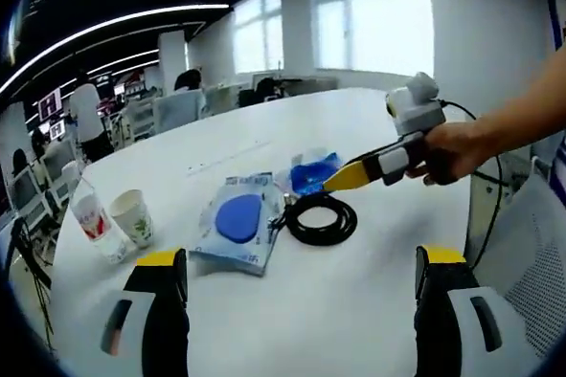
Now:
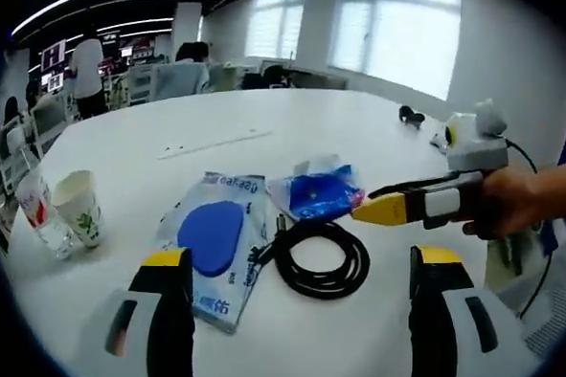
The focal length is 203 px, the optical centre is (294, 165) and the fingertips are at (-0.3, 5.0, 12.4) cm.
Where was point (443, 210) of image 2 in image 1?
[395, 166]
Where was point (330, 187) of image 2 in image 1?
[322, 171]
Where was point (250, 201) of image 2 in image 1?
[263, 191]
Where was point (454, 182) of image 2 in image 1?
[400, 143]
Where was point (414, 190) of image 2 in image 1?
[369, 157]
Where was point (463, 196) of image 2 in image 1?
[410, 153]
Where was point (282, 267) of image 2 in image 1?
[292, 229]
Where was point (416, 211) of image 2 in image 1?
[374, 172]
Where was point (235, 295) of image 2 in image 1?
[261, 250]
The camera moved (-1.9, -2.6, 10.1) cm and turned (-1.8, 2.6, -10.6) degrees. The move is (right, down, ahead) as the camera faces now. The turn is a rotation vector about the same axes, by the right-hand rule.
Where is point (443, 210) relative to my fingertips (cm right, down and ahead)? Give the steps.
Same point in image 1: (395, 166)
Lens distortion: too large to triangulate
Depth ≈ 14.4 cm
Right of the camera ≈ 13.5 cm
Down from the camera ≈ 4.1 cm
From the fingertips = (right, down, depth) − fingertips = (13.5, 4.1, 14.4) − (-0.3, 5.0, 12.4) = (13.8, -0.9, 2.0) cm
If I closed now, would that point be between the fingertips? no
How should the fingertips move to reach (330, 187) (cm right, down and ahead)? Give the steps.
Same point in image 1: (322, 171)
Lens distortion: small
Corrected for the turn = (322, 171) rotated by (1.8, -2.6, 10.6) degrees = (312, 169)
Parallax in x = 312 − 330 = -18 px
Pixels from centre = 312 − 294 = 18 px
Depth = (focal length × move right − pixels from centre × move ahead) / parallax = (203 × (-1.9) − 18 × 10.1) / (-18) = (-385.7 − 181.8) / (-18) = -567.5 / (-18) = 31.5 cm
Right of the camera ≈ 5.8 cm
Down from the camera ≈ 3.5 cm
From the fingertips = (right, down, depth) − fingertips = (5.8, 3.5, 31.5) − (-0.3, 5.0, 12.4) = (6.1, -1.5, 19.1) cm
If I closed now, would that point be between the fingertips? no
